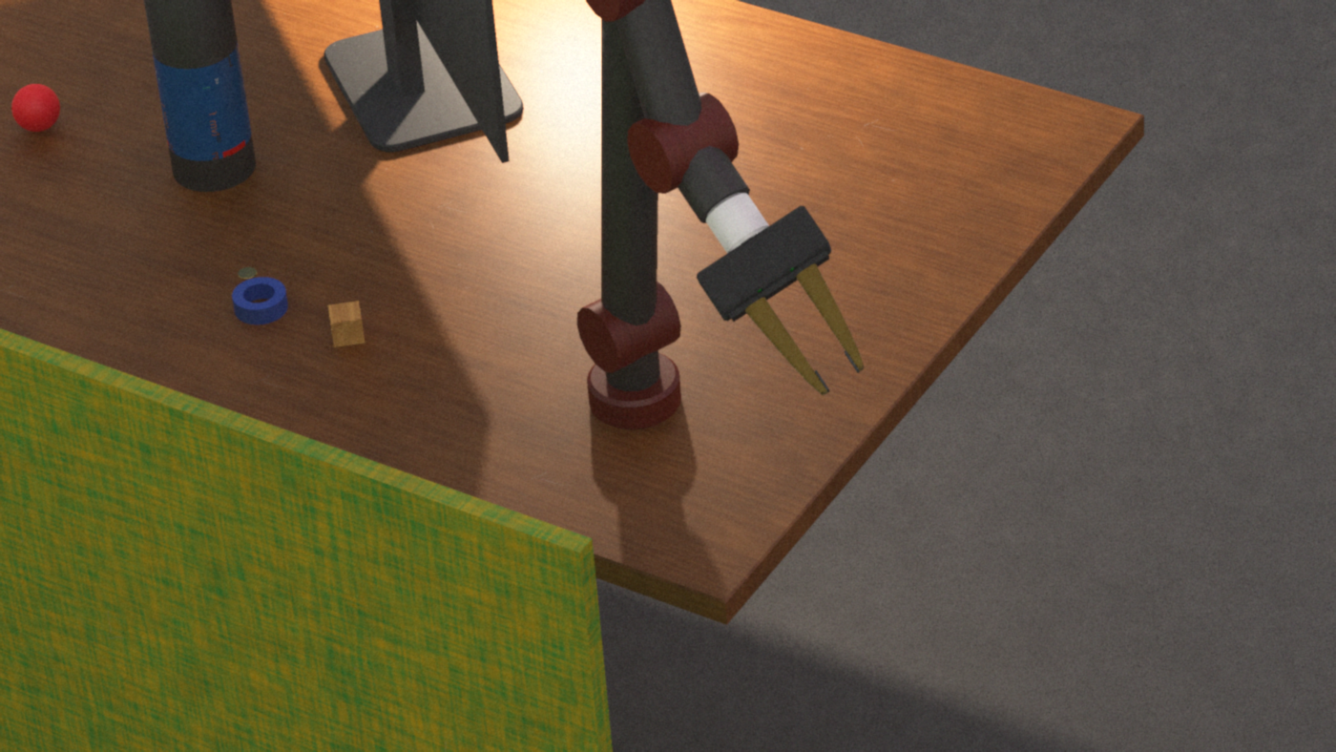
**Question:** what is distance of the cube located at <346, 323> to the camera
A) 2.53 m B) 1.60 m C) 3.99 m D) 1.01 m
**Answer:** C) 3.99 m

**Question:** Tell me the distance between the monitor located at <427, 75> and the ball located at <35, 107>.
A) 0.42 m B) 0.89 m
**Answer:** A) 0.42 m

**Question:** The ball located at <35, 107> — depth?
A) 8.48 m B) 4.30 m C) 16.73 m
**Answer:** B) 4.30 m

**Question:** How far off is the spot at <589, 291> from whoever took this picture?
A) 6.67 m B) 4.05 m
**Answer:** B) 4.05 m

**Question:** how far between the spot at <657, 28> and the spot at <212, 132>
A) 1.14 m B) 0.79 m
**Answer:** B) 0.79 m

**Question:** What is the depth value of the spot at <158, 301>?
A) 2.07 m B) 4.09 m C) 8.06 m
**Answer:** B) 4.09 m

**Question:** Depth reading at the monitor located at <427, 75>?
A) 2.55 m B) 0.87 m C) 4.36 m D) 1.49 m
**Answer:** C) 4.36 m

